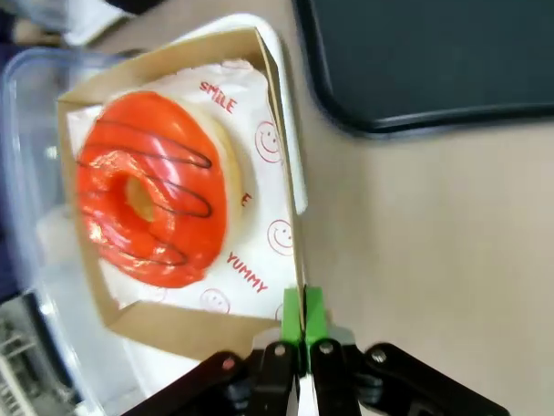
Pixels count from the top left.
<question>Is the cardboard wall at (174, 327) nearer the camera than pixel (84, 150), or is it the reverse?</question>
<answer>pixel (84, 150)</answer>
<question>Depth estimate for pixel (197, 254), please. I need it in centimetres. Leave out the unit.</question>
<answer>13.4</answer>
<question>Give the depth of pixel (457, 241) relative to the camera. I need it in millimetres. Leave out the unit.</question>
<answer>251</answer>
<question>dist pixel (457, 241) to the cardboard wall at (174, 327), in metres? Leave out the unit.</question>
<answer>0.229</answer>
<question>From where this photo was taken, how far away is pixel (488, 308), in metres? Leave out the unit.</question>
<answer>0.247</answer>
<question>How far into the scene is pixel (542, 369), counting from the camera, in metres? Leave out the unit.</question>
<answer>0.227</answer>
